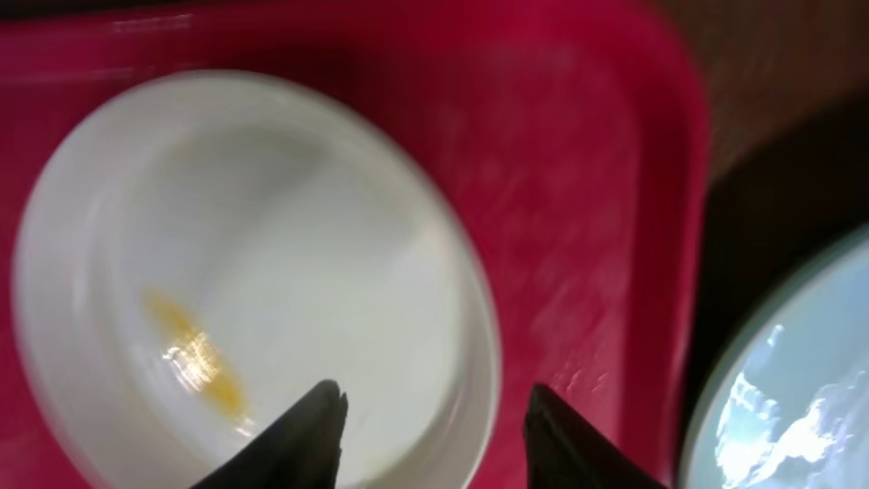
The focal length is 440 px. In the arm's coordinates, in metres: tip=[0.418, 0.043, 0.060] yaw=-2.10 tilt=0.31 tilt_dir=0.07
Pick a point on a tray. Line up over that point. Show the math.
Tray: pixel (585, 205)
Spot straight below the gripper: (463, 311)
Error right in the image: about 0.040 m
Error up in the image: about 0.038 m
Image right, in the arm's axes = (cos(yaw), sin(yaw)) = (cos(-2.10), sin(-2.10)) = (-0.505, -0.863)
Image up, in the arm's axes = (-sin(yaw), cos(yaw)) = (0.863, -0.505)
Move = error right * image right + error up * image up = 0.040 * (-0.505, -0.863) + 0.038 * (0.863, -0.505) = (0.013, -0.054) m
Goal = tip + move = (0.418, 0.043) + (0.013, -0.054) = (0.431, -0.011) m
Length of the move = sqrt(0.013^2 + (-0.054)^2) = 0.056 m
Lined up to begin with (within 0.02 m)? 0.056 >= 0.02, so no
